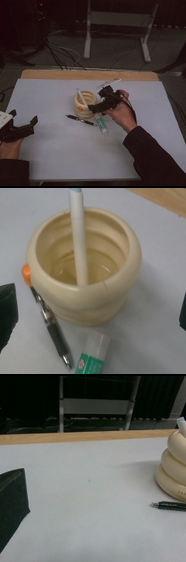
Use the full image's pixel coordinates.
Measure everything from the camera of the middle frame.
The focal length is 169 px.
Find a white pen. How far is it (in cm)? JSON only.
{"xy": [80, 237], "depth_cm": 15.5}
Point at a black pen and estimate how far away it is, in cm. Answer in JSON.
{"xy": [53, 330], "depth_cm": 19.9}
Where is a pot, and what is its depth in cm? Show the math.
Location: (41, 246)
Edges: (31, 238), (130, 287)
Size in the image = √((130 − 31)² + (287 − 238)²) = 110 px
Real size ≈ 9.3 cm
Depth = focal length × real size / size in the image = 169 × 9.3 / 110 = 14.3 cm
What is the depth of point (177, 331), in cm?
19.8
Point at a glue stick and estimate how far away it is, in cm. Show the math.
Location: (92, 358)
Edges: (82, 351), (105, 358)
Size in the image = √((105 − 82)² + (358 − 351)²) = 24 px
Real size ≈ 2.5 cm
Depth = focal length × real size / size in the image = 169 × 2.5 / 24 = 17.6 cm
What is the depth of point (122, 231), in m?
0.148
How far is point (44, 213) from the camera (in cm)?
29.4
